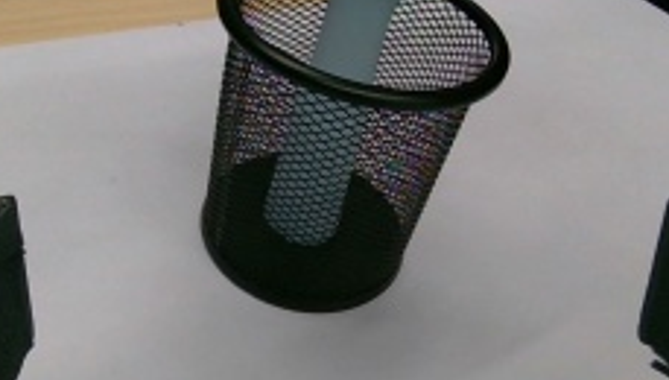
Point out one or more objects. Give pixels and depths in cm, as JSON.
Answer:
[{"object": "pale blue plastic hairbrush", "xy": [363, 1], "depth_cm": 18.7}]

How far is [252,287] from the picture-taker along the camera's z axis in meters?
0.231

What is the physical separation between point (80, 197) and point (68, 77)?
3.29 inches

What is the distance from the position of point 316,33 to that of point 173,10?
8.53 inches

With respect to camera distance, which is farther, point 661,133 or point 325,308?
point 661,133

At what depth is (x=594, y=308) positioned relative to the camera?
0.268 metres

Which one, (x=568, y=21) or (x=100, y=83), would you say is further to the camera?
(x=568, y=21)

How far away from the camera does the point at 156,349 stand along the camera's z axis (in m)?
0.206

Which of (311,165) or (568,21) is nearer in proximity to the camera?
(311,165)

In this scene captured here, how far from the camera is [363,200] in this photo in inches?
7.82

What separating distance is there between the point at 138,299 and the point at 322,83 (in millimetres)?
107

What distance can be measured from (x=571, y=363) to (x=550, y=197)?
9.9 cm

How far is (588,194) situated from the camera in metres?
0.327

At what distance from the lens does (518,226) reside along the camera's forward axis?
29.5 cm

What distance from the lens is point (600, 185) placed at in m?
0.335

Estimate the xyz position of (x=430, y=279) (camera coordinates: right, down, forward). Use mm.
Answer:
(39, 36, 259)

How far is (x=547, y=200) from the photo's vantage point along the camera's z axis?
31.5cm

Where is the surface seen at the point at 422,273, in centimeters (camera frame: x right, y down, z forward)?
(3.5, 3.4, 26.0)
